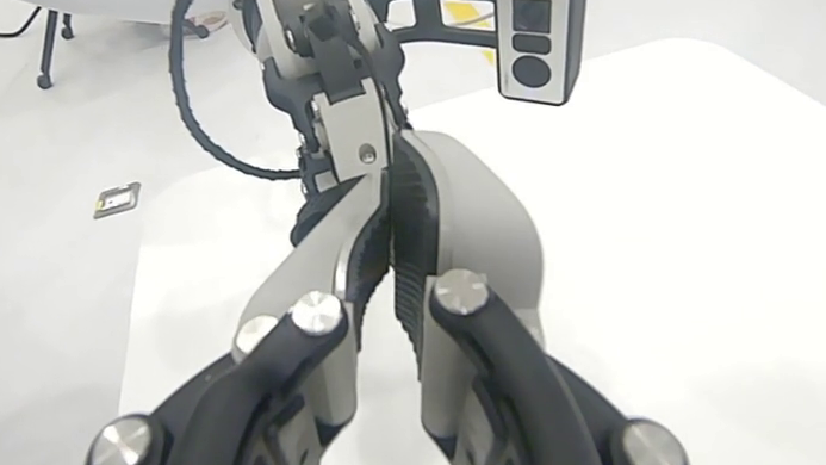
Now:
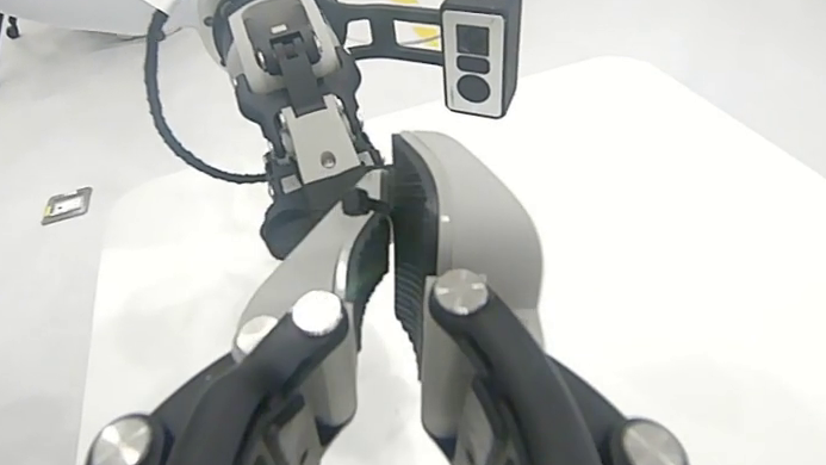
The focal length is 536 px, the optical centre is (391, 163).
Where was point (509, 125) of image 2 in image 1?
[568, 113]
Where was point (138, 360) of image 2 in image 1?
[176, 360]
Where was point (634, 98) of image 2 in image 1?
[702, 82]
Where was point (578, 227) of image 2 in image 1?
[642, 223]
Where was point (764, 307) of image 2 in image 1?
out of view
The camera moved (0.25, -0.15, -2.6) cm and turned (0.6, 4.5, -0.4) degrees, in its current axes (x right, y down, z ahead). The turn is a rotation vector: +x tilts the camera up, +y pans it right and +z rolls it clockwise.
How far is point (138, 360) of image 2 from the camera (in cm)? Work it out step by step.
Same point in image 1: (176, 360)
Lens distortion: small
Without the rotation = (176, 360) rotated by (-0.6, -4.5, 0.4) degrees = (123, 372)
Shift in x = 123 − 138 = -15 px
Pixels from centre = 123 − 391 = -268 px
Depth = (focal length × move right − pixels from centre × move ahead) / shift = (536 × 0.25 − (-268) × (-2.6)) / (-15) = (134 − 696.8) / (-15) = -562.8 / (-15) = 37.5 cm
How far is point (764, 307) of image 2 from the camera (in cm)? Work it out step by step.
Same point in image 1: out of view, so can't triangulate
Estimated depth ≈ 36.1 cm
